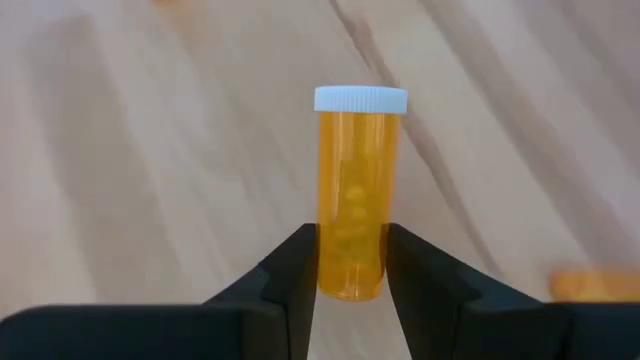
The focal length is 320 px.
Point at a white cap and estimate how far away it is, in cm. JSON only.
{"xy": [345, 98], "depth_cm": 8.8}
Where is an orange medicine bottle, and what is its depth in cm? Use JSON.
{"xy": [361, 110], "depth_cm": 8.8}
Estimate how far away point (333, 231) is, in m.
0.098
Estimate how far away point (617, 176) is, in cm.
16.4
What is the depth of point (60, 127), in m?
0.187
